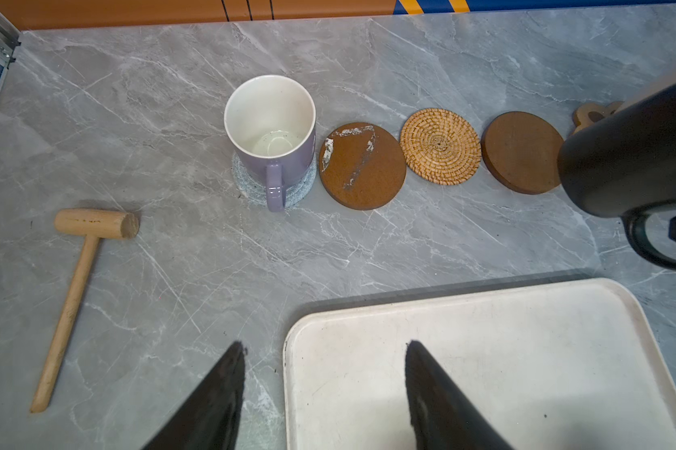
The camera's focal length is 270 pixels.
Query: Of the lavender mug at (270, 107) and the wooden mallet at (92, 223), which one is farther from the gripper's fingertips?
Result: The wooden mallet
Query: How does the wooden mallet at (92, 223) compare with the matte black mug at (641, 164) in distance from the camera? Answer closer or farther.
Result: Farther
Query: Should the gripper move right or left so that it ends up farther from the matte black mug at (641, 164)?
Result: Left
